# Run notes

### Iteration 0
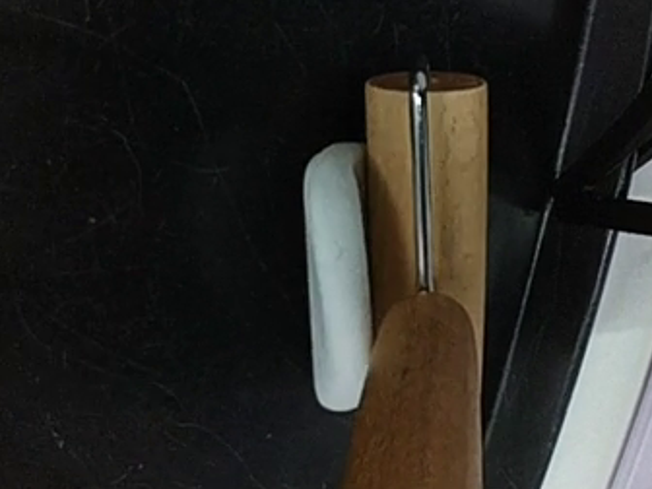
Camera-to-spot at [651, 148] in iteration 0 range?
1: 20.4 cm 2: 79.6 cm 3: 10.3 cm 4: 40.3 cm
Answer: 1
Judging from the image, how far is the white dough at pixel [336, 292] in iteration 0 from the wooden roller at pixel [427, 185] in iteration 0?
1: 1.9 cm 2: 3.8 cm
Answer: 2

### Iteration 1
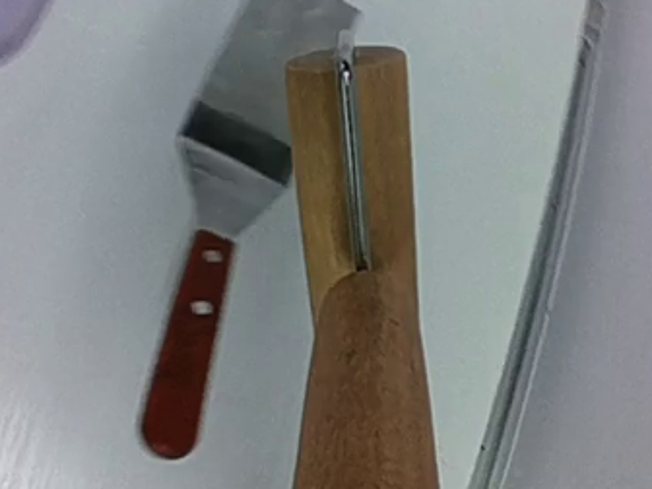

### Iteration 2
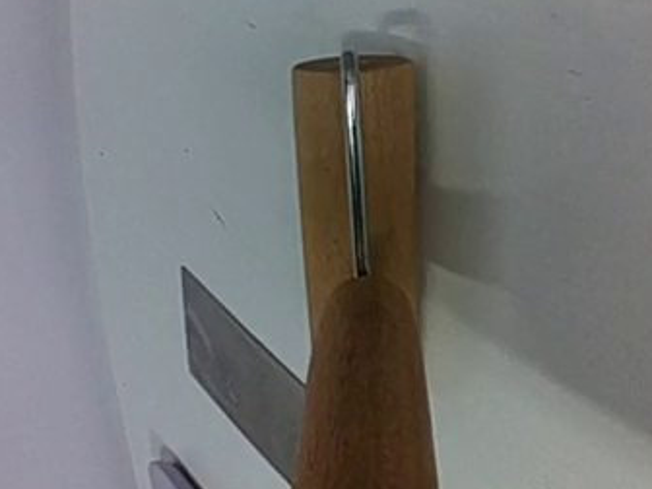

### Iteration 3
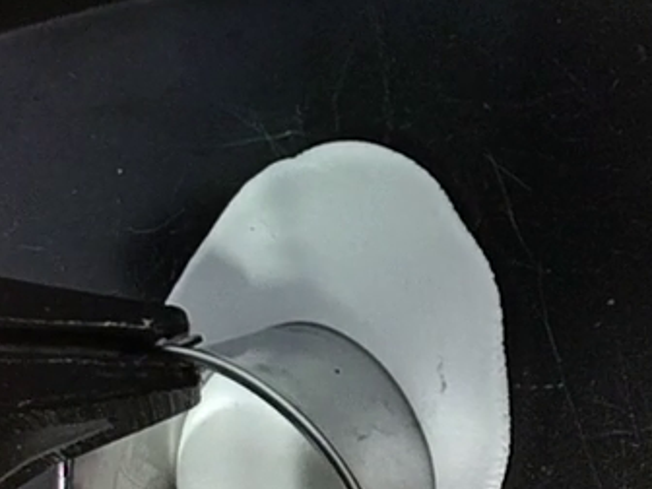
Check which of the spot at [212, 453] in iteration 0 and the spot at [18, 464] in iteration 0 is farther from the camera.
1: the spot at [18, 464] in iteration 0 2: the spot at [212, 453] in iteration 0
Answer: 2
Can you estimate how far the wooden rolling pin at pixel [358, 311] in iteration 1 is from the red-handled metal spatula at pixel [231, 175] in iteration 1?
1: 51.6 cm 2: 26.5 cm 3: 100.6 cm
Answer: 2
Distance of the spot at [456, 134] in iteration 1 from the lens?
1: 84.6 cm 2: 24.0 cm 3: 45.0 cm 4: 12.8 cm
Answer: 3
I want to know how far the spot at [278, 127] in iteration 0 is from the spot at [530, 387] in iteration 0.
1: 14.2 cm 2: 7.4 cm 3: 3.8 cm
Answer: 1
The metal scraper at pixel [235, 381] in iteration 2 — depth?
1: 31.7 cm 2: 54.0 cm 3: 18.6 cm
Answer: 1
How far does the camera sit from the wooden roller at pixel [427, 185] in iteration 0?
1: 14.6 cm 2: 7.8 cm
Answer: 1
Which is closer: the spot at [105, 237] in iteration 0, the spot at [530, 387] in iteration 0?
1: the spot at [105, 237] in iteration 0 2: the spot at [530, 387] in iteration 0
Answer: 1
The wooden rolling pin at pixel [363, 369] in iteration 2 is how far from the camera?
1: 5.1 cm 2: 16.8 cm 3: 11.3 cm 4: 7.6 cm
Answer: 3
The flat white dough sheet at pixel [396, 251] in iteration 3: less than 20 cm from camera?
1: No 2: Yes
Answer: 2
